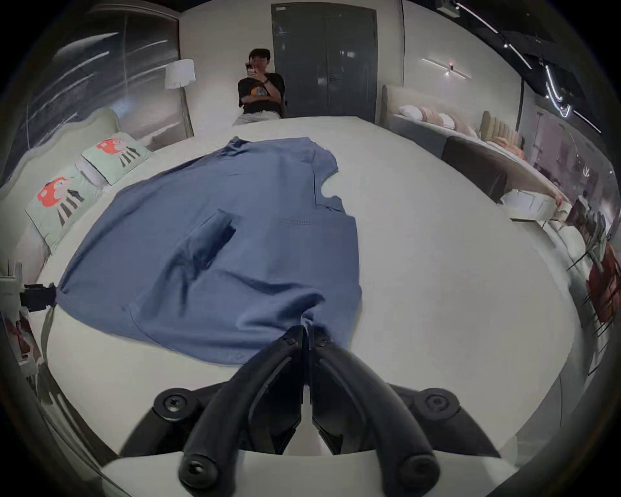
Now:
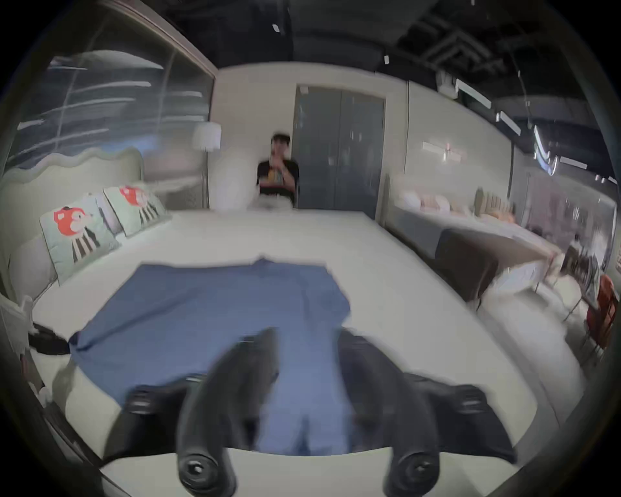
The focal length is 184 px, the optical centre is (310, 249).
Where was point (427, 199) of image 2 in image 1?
[430, 113]
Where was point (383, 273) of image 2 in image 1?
[378, 146]
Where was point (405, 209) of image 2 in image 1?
[406, 119]
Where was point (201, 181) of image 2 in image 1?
[183, 120]
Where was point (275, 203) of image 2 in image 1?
[260, 117]
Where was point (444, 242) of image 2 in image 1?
[450, 148]
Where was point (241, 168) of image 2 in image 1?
[222, 97]
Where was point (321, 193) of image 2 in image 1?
[313, 108]
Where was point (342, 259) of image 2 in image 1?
[330, 137]
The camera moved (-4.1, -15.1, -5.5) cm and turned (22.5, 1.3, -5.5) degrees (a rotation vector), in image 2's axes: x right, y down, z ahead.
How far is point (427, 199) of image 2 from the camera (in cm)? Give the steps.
Same point in image 1: (430, 113)
Lens distortion: too large to triangulate
Depth by eye ≈ 231.0 cm
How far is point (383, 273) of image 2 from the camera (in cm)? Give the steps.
Same point in image 1: (378, 146)
Lens distortion: too large to triangulate
Depth by eye ≈ 54.9 cm
